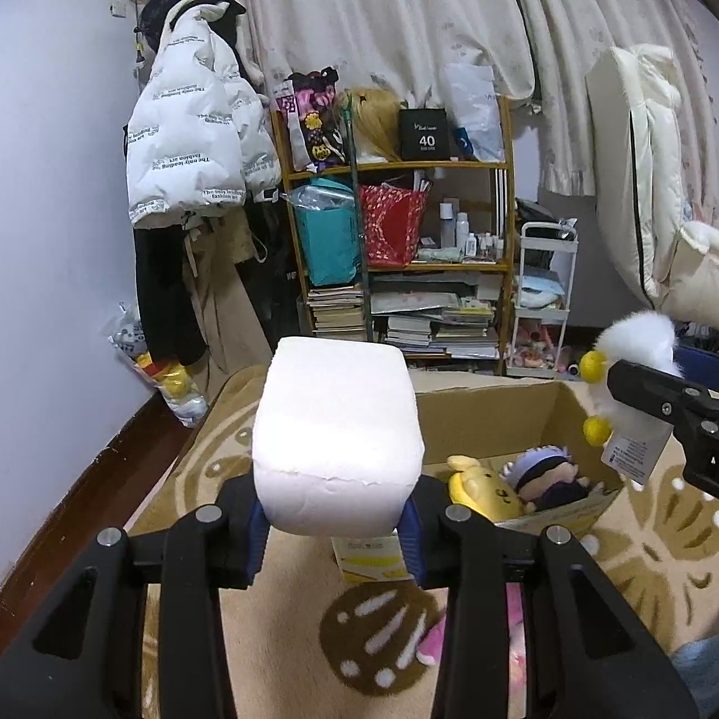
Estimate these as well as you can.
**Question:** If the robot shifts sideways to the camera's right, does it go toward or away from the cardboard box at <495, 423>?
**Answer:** toward

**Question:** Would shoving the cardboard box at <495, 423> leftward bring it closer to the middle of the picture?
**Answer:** yes

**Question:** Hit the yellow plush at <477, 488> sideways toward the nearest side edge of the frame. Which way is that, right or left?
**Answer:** right

